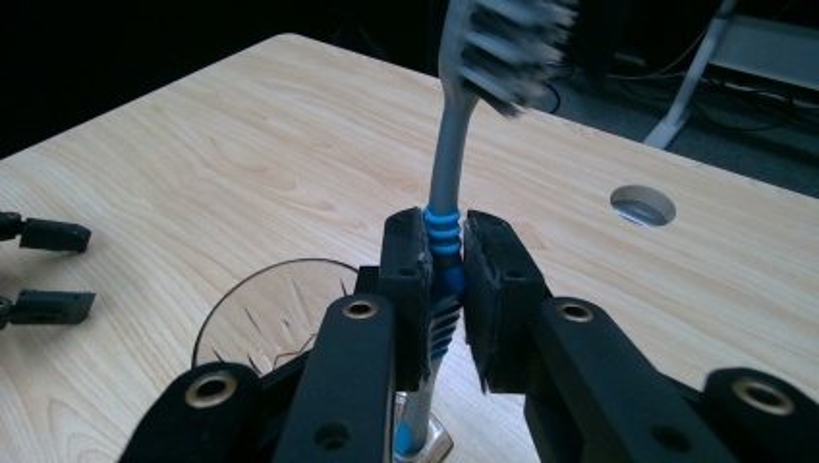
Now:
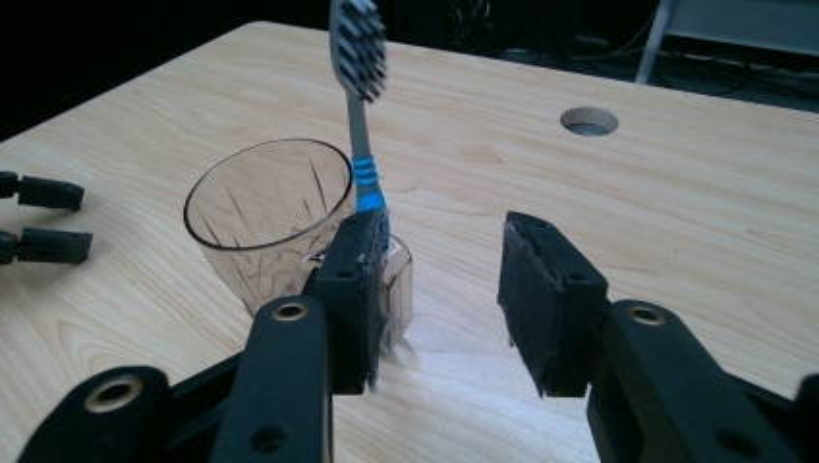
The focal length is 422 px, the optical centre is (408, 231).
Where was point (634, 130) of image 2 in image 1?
[694, 224]
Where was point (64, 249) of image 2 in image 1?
[63, 313]
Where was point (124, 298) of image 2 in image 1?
[122, 375]
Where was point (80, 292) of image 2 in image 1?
[76, 361]
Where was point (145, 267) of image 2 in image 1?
[148, 337]
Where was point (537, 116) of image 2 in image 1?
[585, 192]
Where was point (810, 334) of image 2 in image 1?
out of view
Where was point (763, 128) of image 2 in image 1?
out of view
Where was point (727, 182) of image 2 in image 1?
[800, 307]
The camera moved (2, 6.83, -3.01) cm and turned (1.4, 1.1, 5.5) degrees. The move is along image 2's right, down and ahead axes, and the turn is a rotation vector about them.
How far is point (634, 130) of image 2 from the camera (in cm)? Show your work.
Same point in image 1: (694, 224)
Lens distortion: small
With the camera's turn undone = (694, 224) rotated by (-1.4, -1.1, -5.5) degrees = (681, 208)
Shift in y = 208 - 130 = 78 px
Pixels from centre = 208 - 231 = -23 px
Depth = (focal length * move down - pixels from centre * move ahead) / shift = (422 * 6.83 - (-23) * (-3.01)) / 78 = (2882.26 - 69.23) / 78 = 2813.03 / 78 = 36.1 cm
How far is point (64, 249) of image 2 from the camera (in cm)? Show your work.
Same point in image 1: (63, 313)
Lens distortion: small
With the camera's turn undone = (63, 313) rotated by (-1.4, -1.1, -5.5) degrees = (57, 359)
Shift in y = 359 - 249 = 110 px
Pixels from centre = 359 - 231 = 128 px
Depth = (focal length * move down - pixels from centre * move ahead) / shift = (422 * 6.83 - 128 * (-3.01)) / 110 = (2882.26 - (-385.28)) / 110 = 3267.54 / 110 = 29.7 cm
